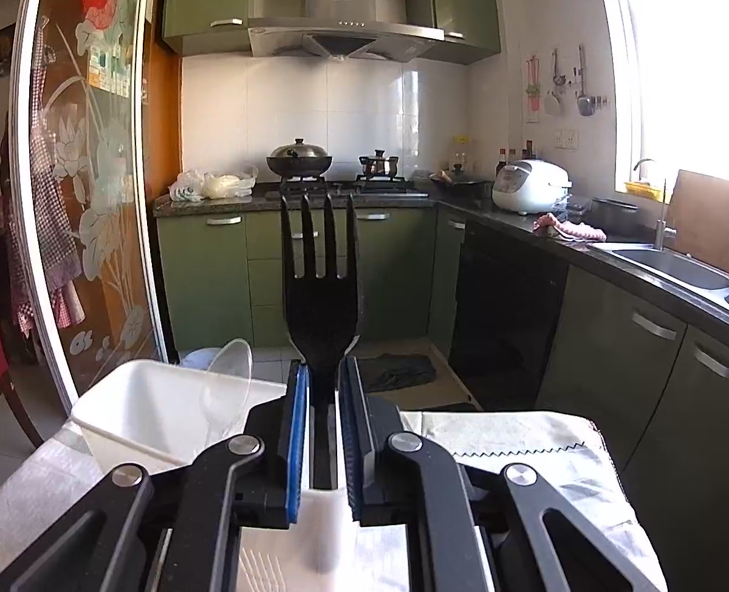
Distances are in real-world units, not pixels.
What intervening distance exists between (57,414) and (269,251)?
125.7 cm

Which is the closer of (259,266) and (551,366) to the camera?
(551,366)

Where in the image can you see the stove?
[345,187]

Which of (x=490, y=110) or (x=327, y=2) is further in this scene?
(x=490, y=110)

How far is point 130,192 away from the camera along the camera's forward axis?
3.954 feet

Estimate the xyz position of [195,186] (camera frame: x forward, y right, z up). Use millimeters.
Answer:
(1620, -808, 530)

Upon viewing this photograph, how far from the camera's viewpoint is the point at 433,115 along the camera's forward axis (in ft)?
6.83

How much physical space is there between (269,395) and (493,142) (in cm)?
209.0

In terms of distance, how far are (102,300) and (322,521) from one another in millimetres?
1166

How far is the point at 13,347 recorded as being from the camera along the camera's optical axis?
54.83 inches

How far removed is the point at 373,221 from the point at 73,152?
1234 mm

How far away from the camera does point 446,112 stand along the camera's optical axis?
209.2 cm

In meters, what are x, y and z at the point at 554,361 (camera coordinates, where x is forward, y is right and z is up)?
(0.968, 0.550, -0.189)

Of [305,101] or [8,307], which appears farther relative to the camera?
[305,101]

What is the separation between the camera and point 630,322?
68.2cm

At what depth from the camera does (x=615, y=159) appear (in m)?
1.20

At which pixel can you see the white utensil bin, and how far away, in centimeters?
(150, 416), 18.4 centimeters

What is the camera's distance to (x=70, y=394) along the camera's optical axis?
695mm

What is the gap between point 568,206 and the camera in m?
1.37
